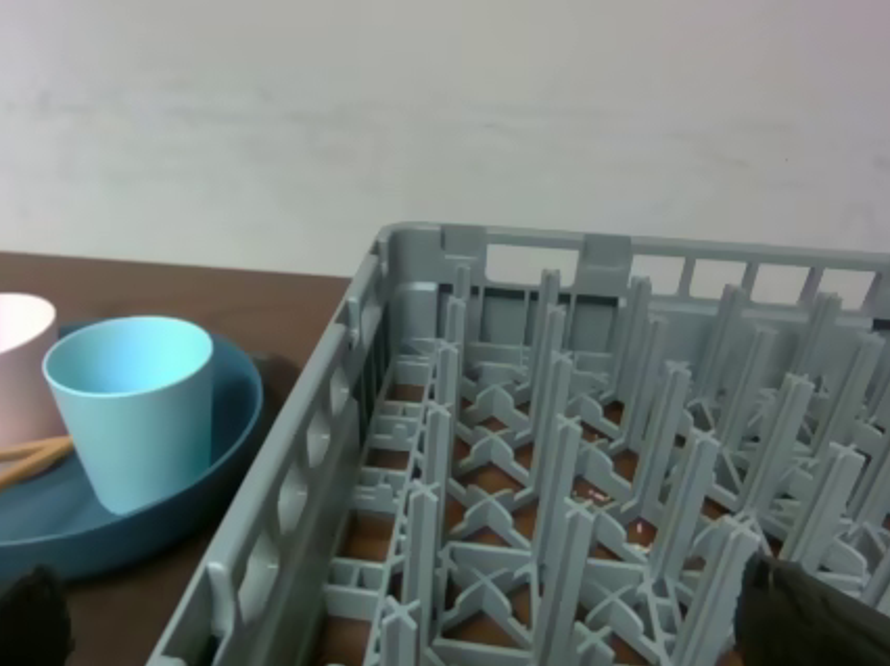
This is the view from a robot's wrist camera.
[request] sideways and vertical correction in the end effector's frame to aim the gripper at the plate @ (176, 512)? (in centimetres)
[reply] left 9.6 cm, then down 11.1 cm
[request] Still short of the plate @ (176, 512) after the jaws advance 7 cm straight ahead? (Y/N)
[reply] Y
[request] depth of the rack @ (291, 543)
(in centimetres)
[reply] about 24.7 cm
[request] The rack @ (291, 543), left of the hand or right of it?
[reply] left
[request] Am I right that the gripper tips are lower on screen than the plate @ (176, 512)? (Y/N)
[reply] Y
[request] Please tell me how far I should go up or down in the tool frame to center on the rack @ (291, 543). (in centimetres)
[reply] down 8.8 cm
